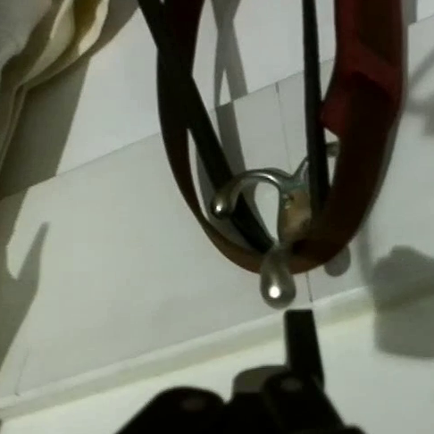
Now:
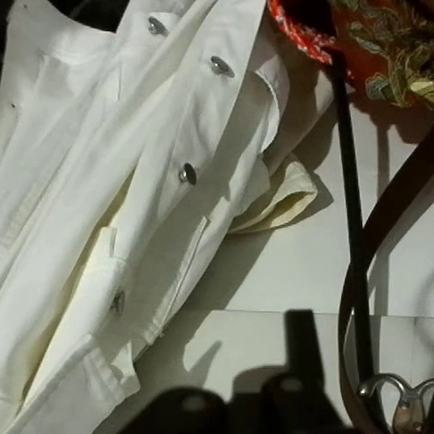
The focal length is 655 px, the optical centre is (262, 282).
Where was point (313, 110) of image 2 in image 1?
out of view
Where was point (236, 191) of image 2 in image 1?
out of view
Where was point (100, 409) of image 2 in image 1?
out of view
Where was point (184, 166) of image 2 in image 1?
out of view
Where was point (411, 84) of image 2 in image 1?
out of view
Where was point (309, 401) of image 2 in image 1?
on the gripper
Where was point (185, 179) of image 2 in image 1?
out of view
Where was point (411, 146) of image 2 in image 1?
out of view
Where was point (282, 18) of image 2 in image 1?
out of view
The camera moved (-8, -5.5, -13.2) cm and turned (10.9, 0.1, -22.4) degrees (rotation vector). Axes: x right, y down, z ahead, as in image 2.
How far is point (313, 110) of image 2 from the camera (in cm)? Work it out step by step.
In image 1: out of view, so can't triangulate
Depth by eye ≈ 64.7 cm
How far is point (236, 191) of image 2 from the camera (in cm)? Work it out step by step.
In image 1: out of view, so can't triangulate
Depth by eye ≈ 51.5 cm
